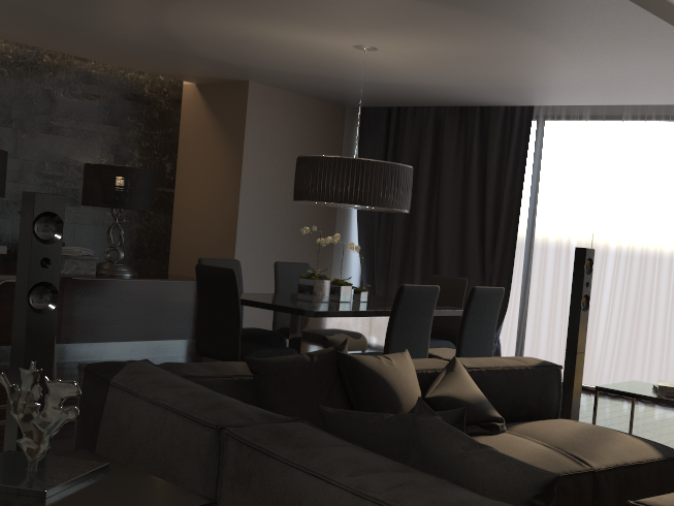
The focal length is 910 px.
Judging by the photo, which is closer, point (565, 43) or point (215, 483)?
point (215, 483)

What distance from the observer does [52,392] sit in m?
2.34

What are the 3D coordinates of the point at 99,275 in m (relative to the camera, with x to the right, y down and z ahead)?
(-1.99, 0.19, 8.00)

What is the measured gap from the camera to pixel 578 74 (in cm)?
633

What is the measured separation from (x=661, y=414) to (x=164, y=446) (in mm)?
5345

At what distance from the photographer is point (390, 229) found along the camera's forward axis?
918cm

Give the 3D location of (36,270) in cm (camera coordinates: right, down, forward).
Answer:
(-85, 5, 273)

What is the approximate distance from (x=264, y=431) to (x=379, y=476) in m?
0.46

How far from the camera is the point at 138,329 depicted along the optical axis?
26.2ft

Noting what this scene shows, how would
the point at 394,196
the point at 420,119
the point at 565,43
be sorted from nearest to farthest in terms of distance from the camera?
the point at 565,43 < the point at 394,196 < the point at 420,119

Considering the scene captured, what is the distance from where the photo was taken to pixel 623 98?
7.06 meters

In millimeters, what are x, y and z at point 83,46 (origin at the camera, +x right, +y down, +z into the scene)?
(-1971, -1616, 7496)

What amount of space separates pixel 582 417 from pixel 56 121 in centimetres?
503

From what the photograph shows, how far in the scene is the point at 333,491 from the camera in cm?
209

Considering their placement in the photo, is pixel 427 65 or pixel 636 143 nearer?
pixel 427 65

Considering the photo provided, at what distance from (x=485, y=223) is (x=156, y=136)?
10.4ft

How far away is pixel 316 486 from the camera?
2137 mm

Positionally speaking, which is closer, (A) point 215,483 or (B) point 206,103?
(A) point 215,483

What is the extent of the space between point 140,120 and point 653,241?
15.7 feet

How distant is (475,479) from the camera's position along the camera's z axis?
2133 millimetres

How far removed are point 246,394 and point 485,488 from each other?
5.06 feet

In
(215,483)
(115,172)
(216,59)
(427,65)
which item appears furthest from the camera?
(115,172)

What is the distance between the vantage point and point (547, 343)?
8248 mm
